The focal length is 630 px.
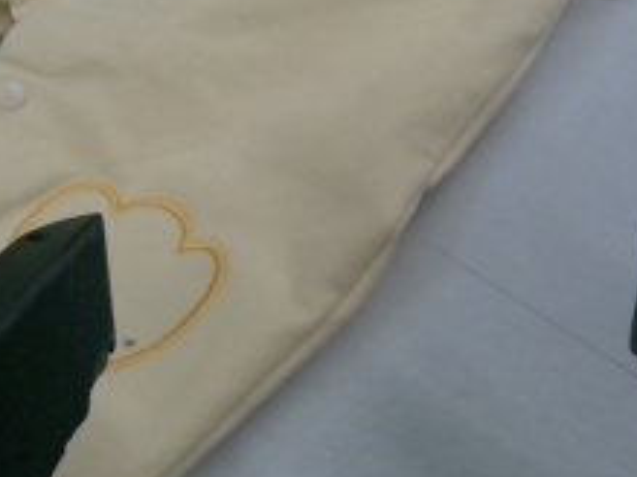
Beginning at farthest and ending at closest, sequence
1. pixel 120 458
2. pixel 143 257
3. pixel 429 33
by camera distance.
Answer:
pixel 429 33 → pixel 143 257 → pixel 120 458

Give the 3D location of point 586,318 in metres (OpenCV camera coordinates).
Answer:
(0.068, 0.020, 0.163)

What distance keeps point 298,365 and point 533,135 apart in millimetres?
104

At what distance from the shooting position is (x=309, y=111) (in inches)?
7.36

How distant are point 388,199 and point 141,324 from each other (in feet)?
0.234

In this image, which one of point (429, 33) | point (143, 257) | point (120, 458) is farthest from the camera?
point (429, 33)

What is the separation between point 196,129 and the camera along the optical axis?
0.190m

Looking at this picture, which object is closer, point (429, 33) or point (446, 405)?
point (446, 405)

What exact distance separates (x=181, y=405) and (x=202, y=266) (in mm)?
36

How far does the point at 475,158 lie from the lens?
19.2 centimetres

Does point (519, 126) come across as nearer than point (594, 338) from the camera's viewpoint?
No

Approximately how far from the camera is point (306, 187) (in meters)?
0.176

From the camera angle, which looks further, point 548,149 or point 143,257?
point 548,149

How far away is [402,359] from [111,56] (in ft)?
0.416

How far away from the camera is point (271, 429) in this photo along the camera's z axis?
0.154 metres

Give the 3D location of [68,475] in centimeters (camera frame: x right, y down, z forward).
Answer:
(-5.9, 5.6, 14.9)

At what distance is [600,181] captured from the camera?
18.5 centimetres

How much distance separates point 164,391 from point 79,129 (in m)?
0.086

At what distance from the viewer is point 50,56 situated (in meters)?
0.194

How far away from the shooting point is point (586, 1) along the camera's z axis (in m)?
0.226

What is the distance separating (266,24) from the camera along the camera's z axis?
0.199 m

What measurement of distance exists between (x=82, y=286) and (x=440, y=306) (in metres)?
0.105

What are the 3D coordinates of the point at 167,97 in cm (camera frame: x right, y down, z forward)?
(-4.6, -4.3, 19.2)
